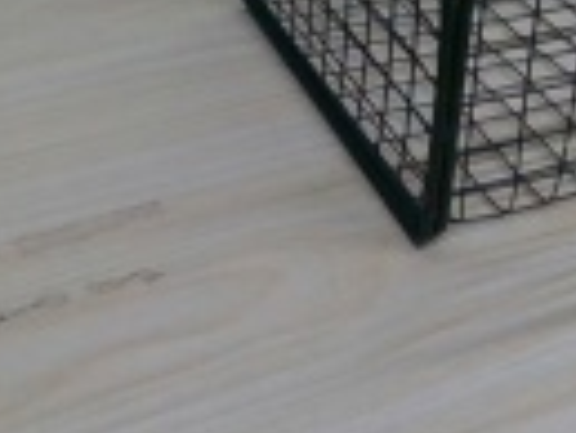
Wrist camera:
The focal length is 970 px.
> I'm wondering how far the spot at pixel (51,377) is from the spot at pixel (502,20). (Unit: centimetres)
20 cm.
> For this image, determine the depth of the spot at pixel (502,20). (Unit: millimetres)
331 mm.
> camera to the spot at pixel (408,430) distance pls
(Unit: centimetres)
21 cm.
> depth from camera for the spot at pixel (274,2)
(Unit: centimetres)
35 cm.
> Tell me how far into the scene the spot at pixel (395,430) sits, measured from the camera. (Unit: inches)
8 in.
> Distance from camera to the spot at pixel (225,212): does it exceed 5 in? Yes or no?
Yes.
